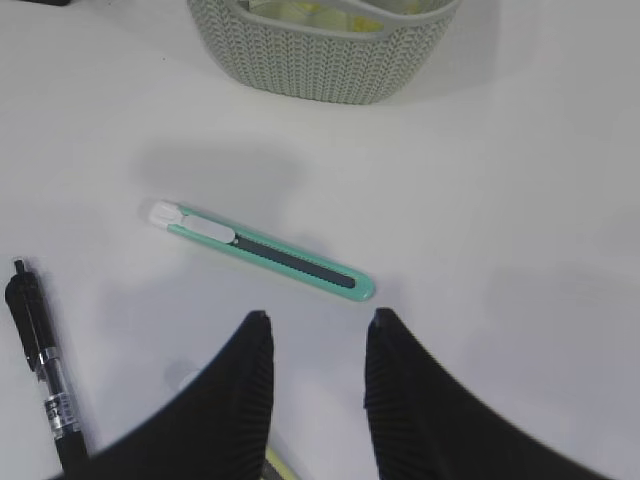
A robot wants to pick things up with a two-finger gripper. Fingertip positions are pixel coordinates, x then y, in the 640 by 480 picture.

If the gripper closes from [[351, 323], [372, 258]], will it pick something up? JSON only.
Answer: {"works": false, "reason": "slips"}

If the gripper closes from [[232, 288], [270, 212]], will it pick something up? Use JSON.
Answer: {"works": true}

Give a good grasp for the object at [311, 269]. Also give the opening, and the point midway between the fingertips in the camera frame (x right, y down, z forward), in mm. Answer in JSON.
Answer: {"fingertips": [[249, 284], [275, 222]], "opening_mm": 38, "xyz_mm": [-33, 18, 273]}

